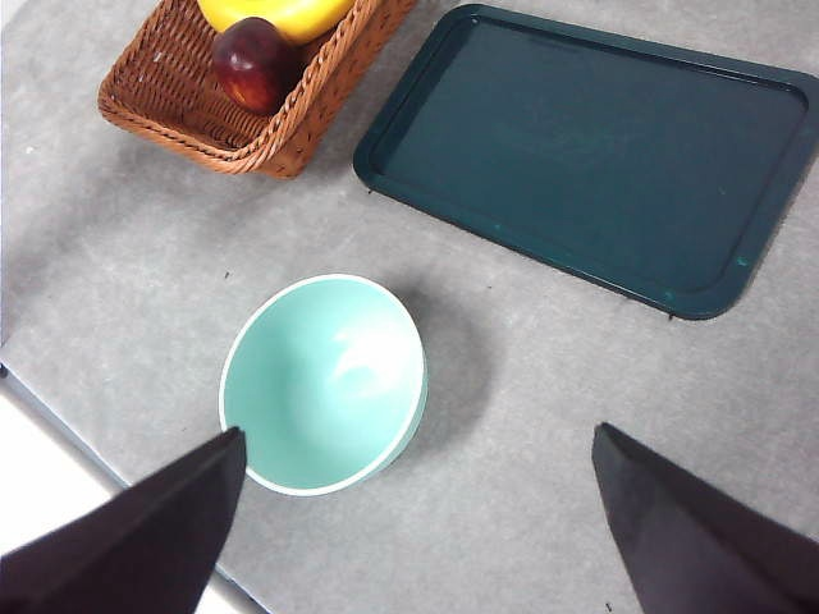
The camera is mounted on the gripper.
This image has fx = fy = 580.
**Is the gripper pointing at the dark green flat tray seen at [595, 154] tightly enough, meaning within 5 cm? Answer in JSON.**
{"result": false}

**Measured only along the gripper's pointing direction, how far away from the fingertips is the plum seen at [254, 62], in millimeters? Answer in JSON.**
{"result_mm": 341}

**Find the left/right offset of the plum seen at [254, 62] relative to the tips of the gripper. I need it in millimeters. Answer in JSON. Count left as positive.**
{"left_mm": 117}

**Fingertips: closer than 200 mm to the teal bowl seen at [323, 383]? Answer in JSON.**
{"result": false}

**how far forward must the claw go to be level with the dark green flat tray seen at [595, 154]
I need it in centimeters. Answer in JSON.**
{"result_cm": 26.6}

